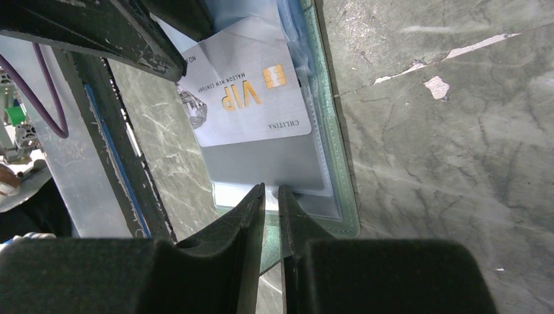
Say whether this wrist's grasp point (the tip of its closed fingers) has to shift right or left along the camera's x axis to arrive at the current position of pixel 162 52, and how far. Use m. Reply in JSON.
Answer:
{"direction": "left", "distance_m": 0.043}

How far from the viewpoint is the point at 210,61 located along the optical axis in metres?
0.147

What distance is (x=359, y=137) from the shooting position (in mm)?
118

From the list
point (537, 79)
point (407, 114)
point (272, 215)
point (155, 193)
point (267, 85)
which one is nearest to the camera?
point (537, 79)

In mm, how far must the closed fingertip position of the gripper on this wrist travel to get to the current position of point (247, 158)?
24

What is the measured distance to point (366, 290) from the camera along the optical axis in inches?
1.16

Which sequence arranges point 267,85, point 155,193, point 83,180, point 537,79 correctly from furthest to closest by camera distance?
point 83,180, point 155,193, point 267,85, point 537,79

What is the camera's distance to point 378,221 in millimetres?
124

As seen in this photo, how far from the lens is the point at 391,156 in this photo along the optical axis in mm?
111

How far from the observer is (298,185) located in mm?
143

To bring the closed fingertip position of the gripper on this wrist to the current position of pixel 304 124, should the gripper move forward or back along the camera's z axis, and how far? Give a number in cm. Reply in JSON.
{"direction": "back", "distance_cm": 2.1}

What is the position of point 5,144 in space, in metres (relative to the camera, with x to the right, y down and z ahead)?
(-0.760, -0.030, 0.772)

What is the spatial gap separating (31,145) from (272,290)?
723mm

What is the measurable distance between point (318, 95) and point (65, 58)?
34.1cm

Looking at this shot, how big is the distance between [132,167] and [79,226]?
457 millimetres

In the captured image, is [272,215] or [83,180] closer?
[272,215]

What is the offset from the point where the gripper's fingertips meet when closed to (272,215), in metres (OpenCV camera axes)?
(0.000, 0.016, 0.015)

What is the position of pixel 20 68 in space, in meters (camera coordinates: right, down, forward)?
(-0.471, -0.157, 0.506)

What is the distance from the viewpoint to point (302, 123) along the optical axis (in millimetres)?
129

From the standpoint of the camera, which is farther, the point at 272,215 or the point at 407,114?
the point at 272,215

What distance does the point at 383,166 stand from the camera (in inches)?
4.53

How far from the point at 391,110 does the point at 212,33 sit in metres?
0.095

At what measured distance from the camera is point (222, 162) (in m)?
0.176

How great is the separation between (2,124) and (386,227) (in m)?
1.030

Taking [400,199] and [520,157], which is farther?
[400,199]

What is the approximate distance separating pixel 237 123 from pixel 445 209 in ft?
0.341

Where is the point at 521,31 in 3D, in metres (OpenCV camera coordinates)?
(0.065, -0.034, 0.077)
